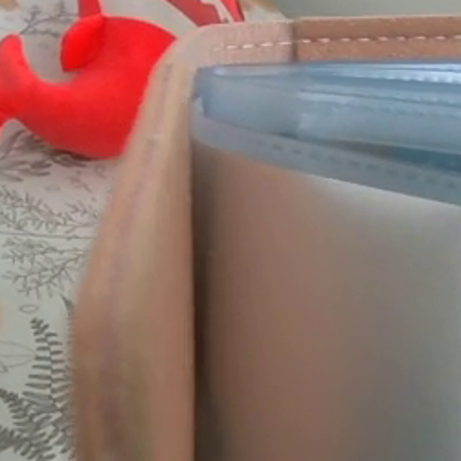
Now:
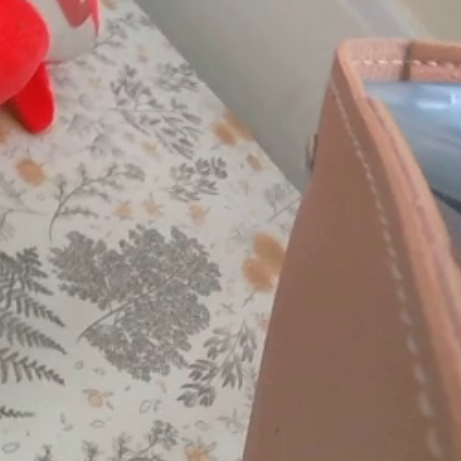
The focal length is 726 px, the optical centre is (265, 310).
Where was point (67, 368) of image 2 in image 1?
hidden
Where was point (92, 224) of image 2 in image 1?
hidden
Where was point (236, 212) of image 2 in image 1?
hidden
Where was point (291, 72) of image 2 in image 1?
hidden
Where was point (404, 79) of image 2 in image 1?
moved
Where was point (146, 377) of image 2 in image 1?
hidden
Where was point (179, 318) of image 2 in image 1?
hidden
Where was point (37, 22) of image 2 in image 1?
hidden
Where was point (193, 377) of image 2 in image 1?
hidden
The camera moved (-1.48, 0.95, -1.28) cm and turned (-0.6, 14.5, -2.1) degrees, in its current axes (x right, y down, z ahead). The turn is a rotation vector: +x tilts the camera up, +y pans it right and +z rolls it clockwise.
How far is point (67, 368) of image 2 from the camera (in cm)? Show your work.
In image 1: hidden, so can't triangulate
Depth ≈ 38.1 cm
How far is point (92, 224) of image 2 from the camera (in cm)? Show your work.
In image 1: hidden, so can't triangulate
Depth ≈ 46.3 cm
